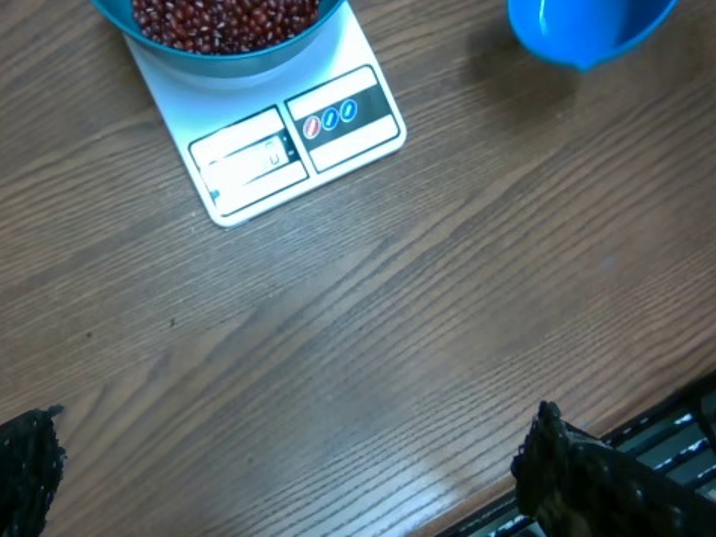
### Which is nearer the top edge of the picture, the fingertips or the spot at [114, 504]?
The fingertips are closer to the top edge than the spot at [114, 504].

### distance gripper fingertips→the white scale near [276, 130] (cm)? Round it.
Around 28 cm, I'd say.

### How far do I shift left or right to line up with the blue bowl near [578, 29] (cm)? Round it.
Estimate: 19 cm right.

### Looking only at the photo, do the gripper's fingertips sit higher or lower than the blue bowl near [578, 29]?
In the photo, the gripper's fingertips appear lower than the blue bowl near [578, 29].

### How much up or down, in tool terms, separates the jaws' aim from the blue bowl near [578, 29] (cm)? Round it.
A correction of 7 cm up.

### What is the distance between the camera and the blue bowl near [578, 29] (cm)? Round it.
Approximately 33 cm.

